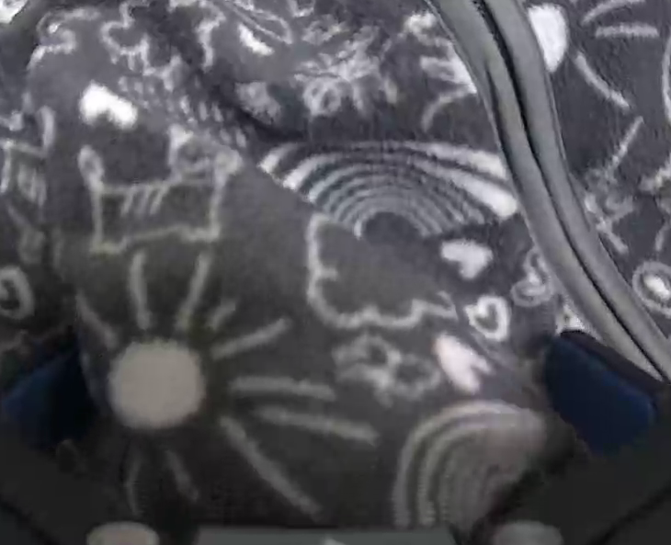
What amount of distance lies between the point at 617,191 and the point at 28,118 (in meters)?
0.142

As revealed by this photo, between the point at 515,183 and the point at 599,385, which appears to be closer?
the point at 599,385

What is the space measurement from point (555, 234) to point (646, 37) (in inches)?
2.09

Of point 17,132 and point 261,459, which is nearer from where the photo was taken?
point 261,459

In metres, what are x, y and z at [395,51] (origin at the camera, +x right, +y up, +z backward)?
(0.013, 0.046, -0.139)

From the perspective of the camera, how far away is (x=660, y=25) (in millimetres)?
144

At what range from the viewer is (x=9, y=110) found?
146 mm

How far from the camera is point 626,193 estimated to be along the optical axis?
158 millimetres

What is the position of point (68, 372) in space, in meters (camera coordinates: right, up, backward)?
(-0.048, -0.019, -0.118)

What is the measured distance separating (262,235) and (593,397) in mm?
69

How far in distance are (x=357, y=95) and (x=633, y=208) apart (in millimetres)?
76

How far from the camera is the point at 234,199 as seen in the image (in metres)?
0.134

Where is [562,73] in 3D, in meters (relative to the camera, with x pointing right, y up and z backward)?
(0.051, 0.043, -0.143)

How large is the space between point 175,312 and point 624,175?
0.107m

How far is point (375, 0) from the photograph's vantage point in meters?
0.147

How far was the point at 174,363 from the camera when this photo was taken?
11.3 cm

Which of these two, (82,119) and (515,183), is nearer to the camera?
(82,119)

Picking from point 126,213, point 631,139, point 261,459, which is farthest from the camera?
point 631,139

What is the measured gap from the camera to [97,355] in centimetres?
11.6

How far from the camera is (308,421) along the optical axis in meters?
0.111

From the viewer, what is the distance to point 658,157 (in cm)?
14.8

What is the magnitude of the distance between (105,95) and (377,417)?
85 mm

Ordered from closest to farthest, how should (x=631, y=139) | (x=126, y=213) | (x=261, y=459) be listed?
(x=261, y=459)
(x=126, y=213)
(x=631, y=139)
